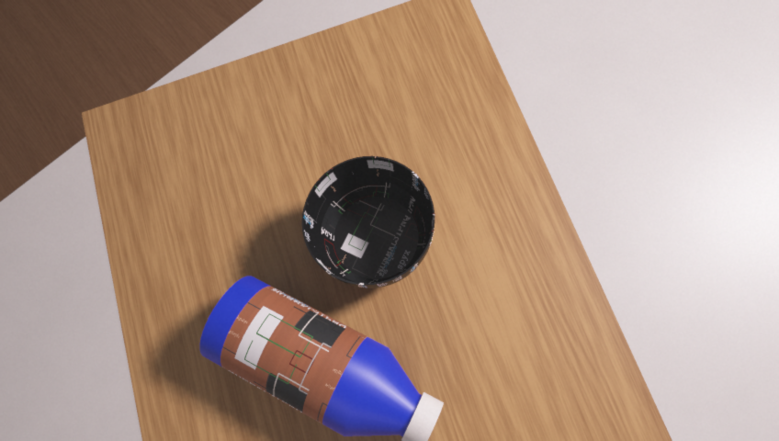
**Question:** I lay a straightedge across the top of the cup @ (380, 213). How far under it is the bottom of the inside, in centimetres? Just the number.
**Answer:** 4.9

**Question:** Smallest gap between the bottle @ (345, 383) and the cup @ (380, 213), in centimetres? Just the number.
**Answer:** 2.3

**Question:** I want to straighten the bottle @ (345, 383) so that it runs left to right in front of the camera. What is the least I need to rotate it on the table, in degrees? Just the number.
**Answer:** 27

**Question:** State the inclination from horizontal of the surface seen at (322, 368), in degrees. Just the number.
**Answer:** 4

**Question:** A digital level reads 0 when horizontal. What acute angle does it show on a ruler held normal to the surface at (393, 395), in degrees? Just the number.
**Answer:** 56

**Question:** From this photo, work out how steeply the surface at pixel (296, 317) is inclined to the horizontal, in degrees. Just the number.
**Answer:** 44

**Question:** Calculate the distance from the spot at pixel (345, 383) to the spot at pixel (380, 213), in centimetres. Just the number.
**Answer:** 12.3

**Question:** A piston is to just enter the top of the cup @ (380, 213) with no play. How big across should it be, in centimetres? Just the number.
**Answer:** 7.8

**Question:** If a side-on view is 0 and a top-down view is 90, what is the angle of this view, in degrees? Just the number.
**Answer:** 74

